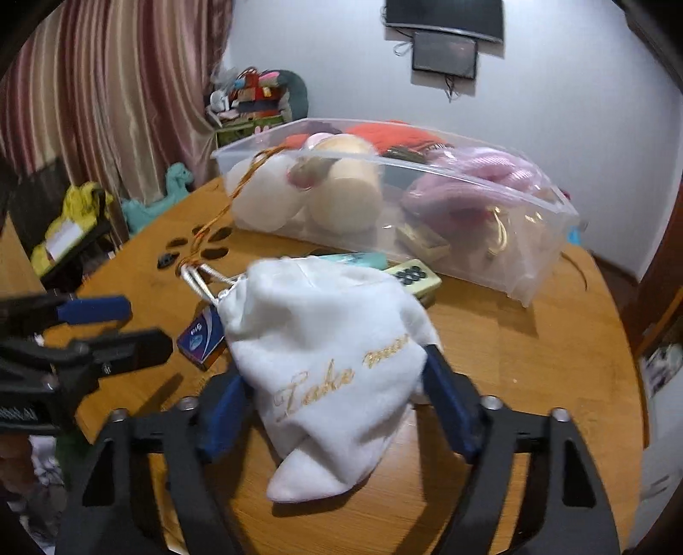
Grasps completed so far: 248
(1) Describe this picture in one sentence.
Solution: A gripper with black and blue fingers is at a white drawstring pouch on a wooden table, with a clear plastic bin full of assorted items behind it.
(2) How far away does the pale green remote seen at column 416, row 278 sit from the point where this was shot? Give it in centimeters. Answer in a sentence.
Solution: The z-distance from the camera to the pale green remote seen at column 416, row 278 is 14.8 centimetres.
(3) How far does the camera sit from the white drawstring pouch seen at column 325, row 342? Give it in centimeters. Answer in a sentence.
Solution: The estimated depth of the white drawstring pouch seen at column 325, row 342 from the camera is 8.9 centimetres.
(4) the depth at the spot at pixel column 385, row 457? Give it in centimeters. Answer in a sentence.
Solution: In camera coordinates, the spot at pixel column 385, row 457 has a depth of 9.3 centimetres.
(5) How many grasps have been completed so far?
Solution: 248 grasps
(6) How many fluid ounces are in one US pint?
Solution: 16 fluid ounces
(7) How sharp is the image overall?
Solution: It is a bit soft, with the background looking blurrier than the middle of the picture.
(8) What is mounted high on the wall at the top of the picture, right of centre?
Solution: A dark flat screen
